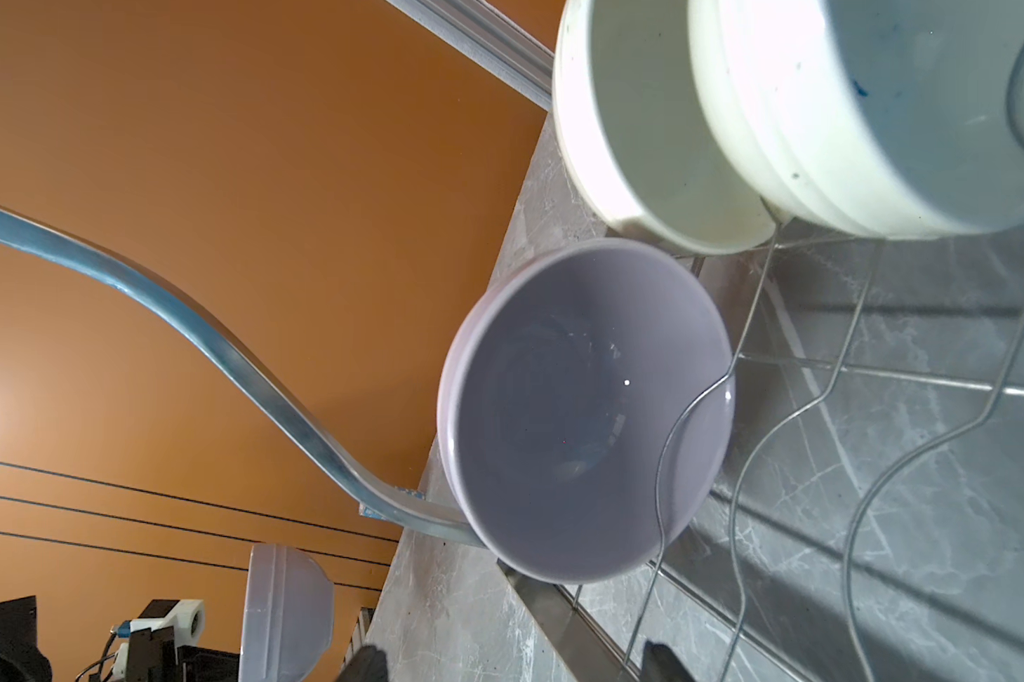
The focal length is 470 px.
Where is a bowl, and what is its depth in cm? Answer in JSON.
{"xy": [592, 342], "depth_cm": 19.8}
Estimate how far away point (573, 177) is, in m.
0.179
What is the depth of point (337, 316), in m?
0.590
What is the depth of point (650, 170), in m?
0.157
